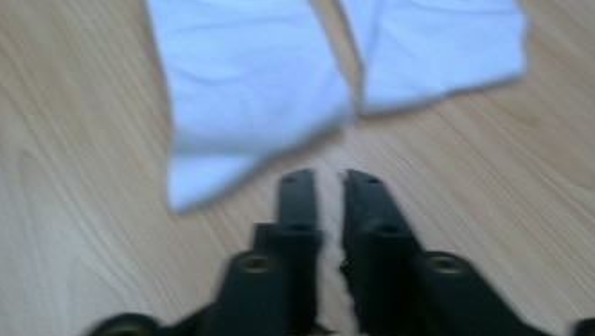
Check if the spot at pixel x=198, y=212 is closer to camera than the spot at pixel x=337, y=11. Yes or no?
yes

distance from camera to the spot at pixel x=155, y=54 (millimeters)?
203

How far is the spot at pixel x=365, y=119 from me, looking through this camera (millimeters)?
198

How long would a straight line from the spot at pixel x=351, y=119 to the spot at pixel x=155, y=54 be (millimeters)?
106

